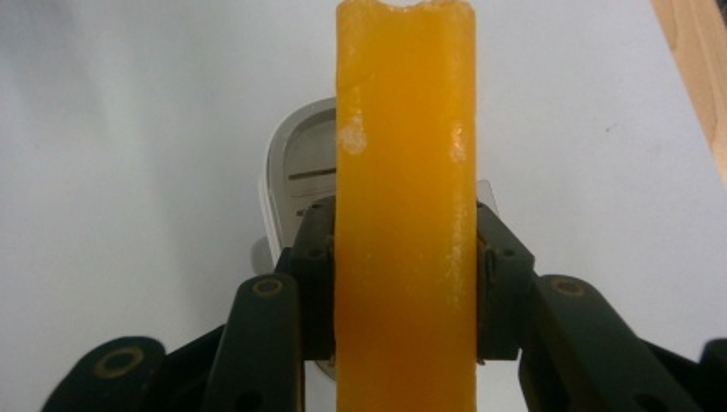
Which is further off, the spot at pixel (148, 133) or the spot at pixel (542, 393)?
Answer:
The spot at pixel (148, 133) is more distant.
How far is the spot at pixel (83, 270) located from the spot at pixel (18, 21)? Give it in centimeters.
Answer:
Approximately 15.1 cm.
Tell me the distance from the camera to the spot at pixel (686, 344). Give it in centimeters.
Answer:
It's roughly 20.4 cm from the lens.
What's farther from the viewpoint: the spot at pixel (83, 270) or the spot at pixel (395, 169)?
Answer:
Farther: the spot at pixel (83, 270)
